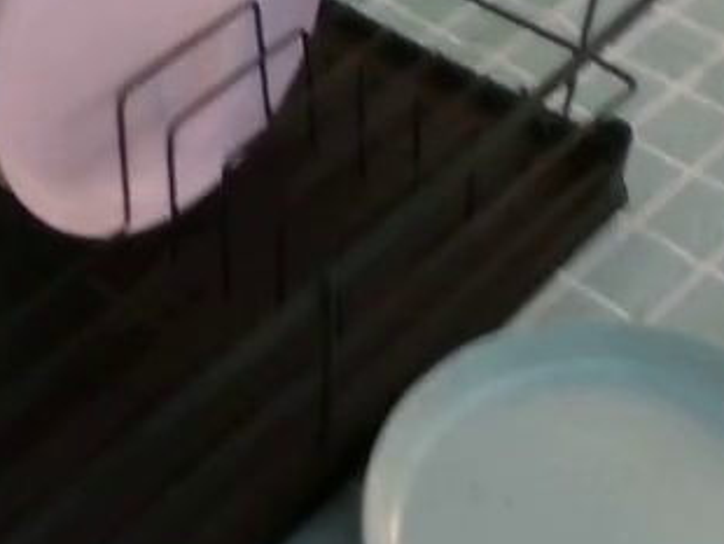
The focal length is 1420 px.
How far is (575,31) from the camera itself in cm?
75.4

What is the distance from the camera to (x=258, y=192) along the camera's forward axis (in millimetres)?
656

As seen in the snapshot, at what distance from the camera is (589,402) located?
0.56 metres

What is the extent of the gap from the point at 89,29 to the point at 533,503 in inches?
10.09

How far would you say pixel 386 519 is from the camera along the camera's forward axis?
0.51 meters

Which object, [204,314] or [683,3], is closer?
[204,314]

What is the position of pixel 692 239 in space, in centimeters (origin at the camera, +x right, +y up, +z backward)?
(15.0, 1.5, -64.6)

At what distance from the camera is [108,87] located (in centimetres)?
59.2

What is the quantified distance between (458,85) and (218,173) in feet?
0.46

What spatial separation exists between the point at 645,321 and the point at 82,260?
24.7 centimetres

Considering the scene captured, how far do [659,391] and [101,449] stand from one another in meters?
0.22

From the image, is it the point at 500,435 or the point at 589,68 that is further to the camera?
the point at 589,68

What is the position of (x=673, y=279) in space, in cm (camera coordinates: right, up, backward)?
(13.8, -0.3, -62.9)

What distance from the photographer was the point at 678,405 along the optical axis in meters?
0.56

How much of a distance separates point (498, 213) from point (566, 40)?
0.419 ft

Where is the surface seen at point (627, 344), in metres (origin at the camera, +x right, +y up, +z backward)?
(0.105, -0.029, -0.565)

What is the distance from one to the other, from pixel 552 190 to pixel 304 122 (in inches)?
5.02

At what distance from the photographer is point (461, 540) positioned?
51.6 cm

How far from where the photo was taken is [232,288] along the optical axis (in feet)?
2.02

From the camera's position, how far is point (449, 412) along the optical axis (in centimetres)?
55.2

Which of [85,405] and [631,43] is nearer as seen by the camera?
[85,405]
